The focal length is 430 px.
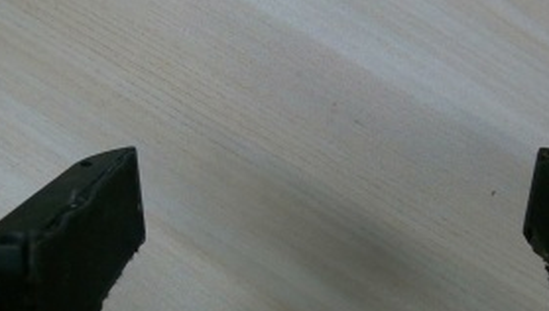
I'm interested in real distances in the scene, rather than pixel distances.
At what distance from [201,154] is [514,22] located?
123 millimetres

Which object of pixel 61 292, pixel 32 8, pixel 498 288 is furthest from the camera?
pixel 32 8

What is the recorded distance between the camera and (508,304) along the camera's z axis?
138 mm

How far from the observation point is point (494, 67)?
0.148m

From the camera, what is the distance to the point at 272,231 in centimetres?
14.5

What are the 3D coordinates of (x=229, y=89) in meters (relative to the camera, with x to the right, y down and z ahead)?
(-0.016, -0.023, 0.152)

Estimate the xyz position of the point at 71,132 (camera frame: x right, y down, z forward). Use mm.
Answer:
(-71, -8, 153)

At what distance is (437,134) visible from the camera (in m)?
0.146

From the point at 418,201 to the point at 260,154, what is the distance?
5.6 centimetres

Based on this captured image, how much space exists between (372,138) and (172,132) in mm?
70

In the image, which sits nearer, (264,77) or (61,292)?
(61,292)

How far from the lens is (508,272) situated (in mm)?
139

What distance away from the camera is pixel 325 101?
0.150 m

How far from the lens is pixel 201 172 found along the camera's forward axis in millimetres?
149

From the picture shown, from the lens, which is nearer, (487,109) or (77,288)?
(77,288)

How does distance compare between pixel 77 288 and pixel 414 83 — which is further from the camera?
pixel 414 83

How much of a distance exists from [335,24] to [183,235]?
0.299 ft

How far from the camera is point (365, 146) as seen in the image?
0.147m

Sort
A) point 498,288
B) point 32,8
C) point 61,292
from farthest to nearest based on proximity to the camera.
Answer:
point 32,8
point 498,288
point 61,292

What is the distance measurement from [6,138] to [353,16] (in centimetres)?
13.0

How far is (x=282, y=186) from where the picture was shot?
14.7 cm

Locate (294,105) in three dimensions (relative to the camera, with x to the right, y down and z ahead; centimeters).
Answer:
(0.7, -1.8, 15.0)
